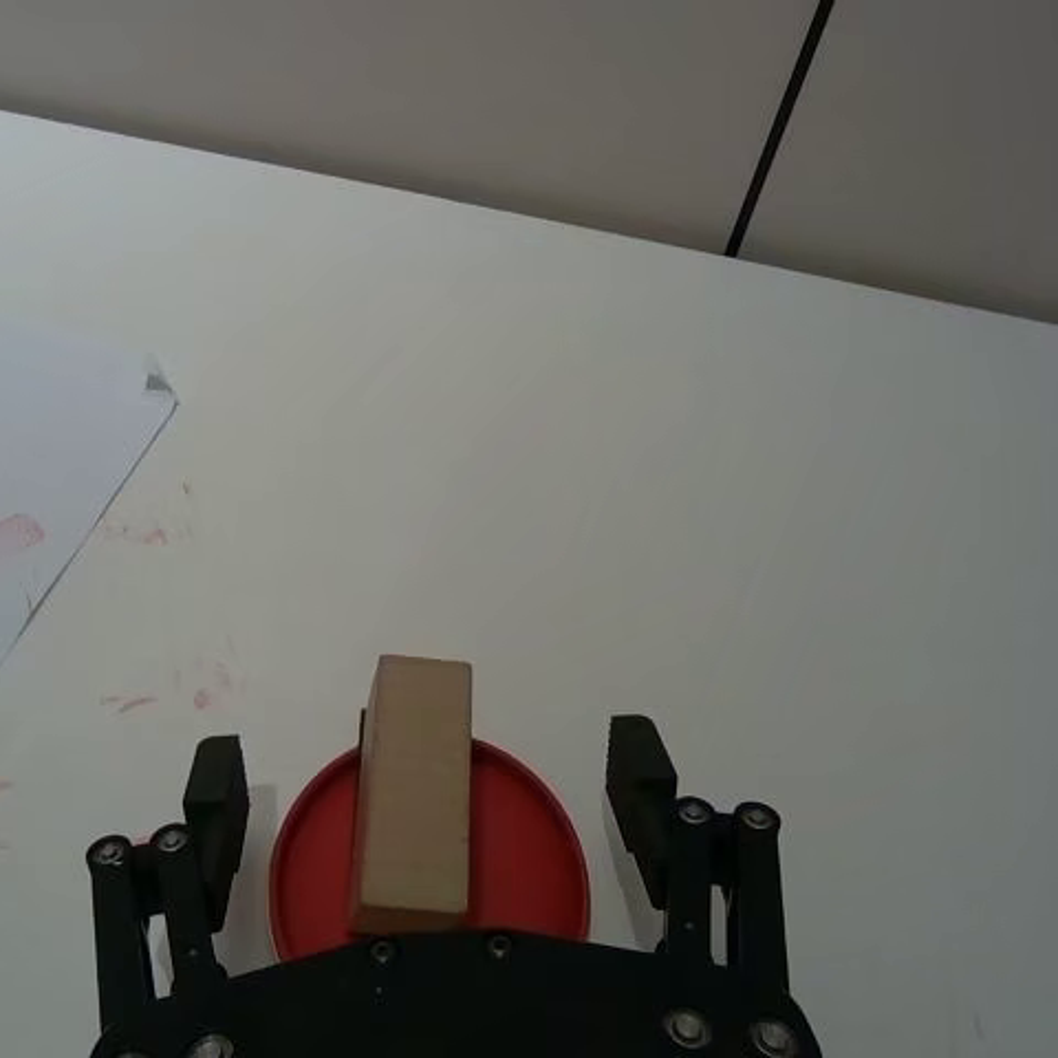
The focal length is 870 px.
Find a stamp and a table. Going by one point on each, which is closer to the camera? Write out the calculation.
Stamp: pixel (419, 781), depth ~ 17.3 cm
Table: pixel (142, 664), depth ~ 22.5 cm
Comparison: 17.3 < 22.5
Closer to the camera: stamp
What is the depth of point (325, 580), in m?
0.245
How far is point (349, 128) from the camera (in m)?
0.359
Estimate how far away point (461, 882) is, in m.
0.161
